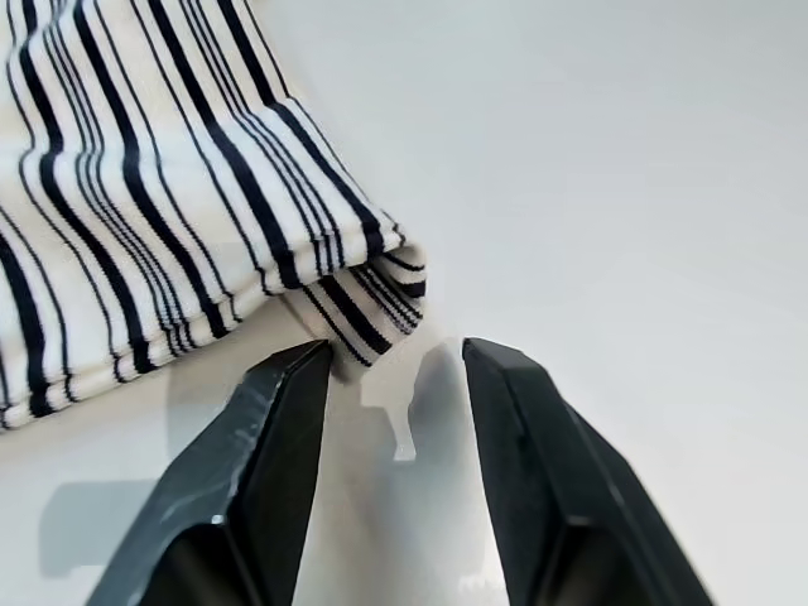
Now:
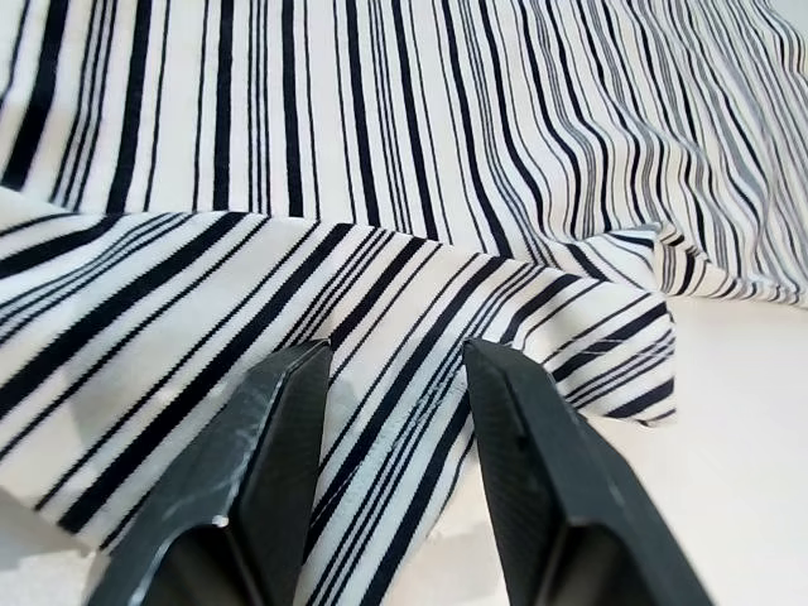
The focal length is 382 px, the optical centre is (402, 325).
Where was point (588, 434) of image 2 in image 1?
on the gripper
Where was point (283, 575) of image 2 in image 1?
on the gripper
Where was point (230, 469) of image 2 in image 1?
on the gripper
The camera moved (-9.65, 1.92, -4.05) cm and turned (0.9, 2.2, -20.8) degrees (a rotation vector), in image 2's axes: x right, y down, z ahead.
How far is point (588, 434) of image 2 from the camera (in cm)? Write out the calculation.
Match in image 1: it moves with the camera, so can't triangulate
Estimated depth ≈ 6.1 cm
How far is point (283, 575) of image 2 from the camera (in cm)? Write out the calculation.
Match in image 1: it moves with the camera, so can't triangulate
Estimated depth ≈ 6.6 cm
